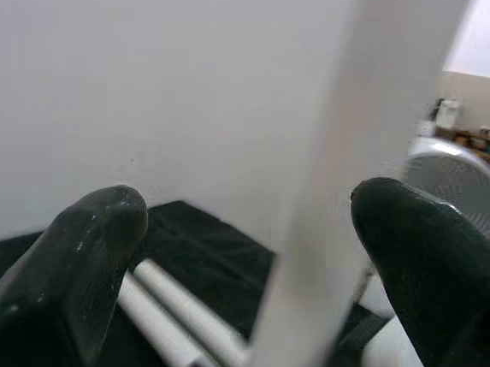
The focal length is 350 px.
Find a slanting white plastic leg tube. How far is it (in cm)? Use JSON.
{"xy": [221, 339], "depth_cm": 36.9}
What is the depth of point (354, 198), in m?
0.097
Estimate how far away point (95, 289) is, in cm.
6.8
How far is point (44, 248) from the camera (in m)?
0.064
